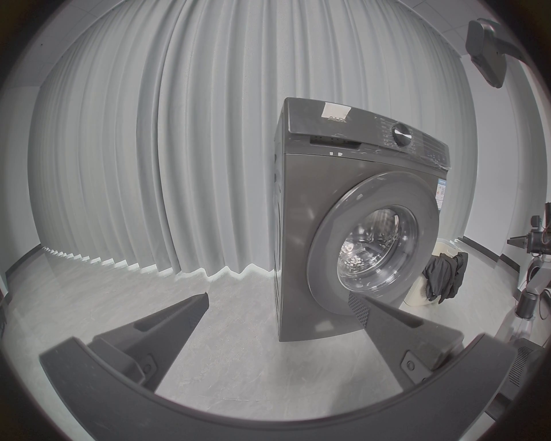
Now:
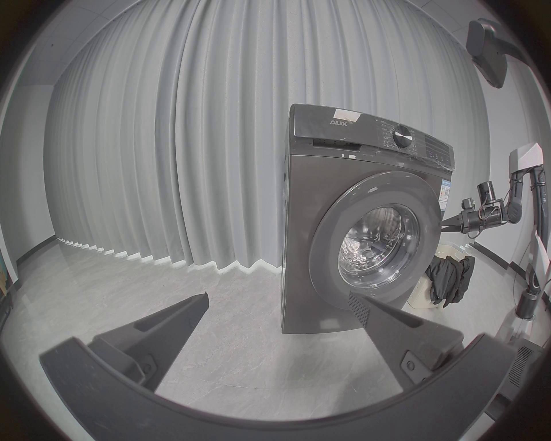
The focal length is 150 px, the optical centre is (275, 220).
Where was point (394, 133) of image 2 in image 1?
[394, 132]
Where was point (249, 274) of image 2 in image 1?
[241, 280]
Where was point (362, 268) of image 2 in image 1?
[359, 269]
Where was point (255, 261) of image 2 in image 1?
[246, 265]
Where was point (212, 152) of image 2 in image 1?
[197, 152]
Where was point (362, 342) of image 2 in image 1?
[361, 344]
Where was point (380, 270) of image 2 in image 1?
[377, 272]
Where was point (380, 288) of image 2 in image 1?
[380, 290]
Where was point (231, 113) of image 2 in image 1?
[217, 111]
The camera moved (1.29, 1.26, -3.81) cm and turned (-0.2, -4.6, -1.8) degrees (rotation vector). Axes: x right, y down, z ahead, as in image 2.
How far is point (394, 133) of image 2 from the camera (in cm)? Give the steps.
Match in image 1: (394, 132)
Lens distortion: too large to triangulate
Depth by eye ≈ 28.6 cm
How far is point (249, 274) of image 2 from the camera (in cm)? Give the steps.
Match in image 1: (241, 280)
Lens distortion: small
Corrected for the turn = (241, 280) rotated by (0.2, 4.6, 1.8) degrees = (252, 278)
Disparity in y = 278 - 274 = 4 px, too small to triangulate
Depth by eye ≈ 98.9 cm
